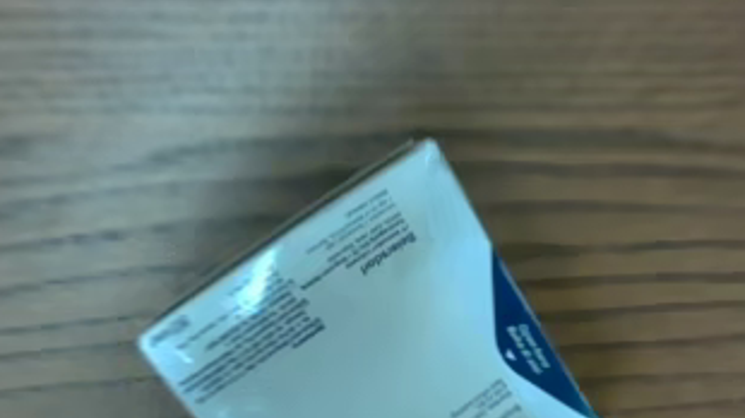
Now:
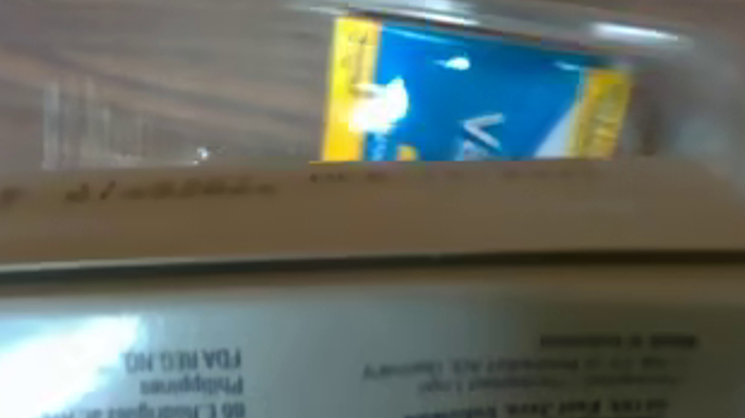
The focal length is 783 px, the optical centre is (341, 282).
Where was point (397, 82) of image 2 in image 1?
out of view
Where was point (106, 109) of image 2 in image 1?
out of view
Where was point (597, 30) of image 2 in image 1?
out of view
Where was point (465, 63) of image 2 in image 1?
out of view
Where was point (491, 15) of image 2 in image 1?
out of view
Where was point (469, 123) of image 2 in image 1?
out of view
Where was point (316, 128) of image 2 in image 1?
out of view
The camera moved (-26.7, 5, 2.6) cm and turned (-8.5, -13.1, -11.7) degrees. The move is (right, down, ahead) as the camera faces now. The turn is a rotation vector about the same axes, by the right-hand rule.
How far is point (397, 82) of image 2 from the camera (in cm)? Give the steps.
Match in image 1: out of view, so can't triangulate
Depth by eye: about 21.8 cm
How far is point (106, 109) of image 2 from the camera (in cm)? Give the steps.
Match in image 1: out of view, so can't triangulate
Depth by eye: about 28.0 cm
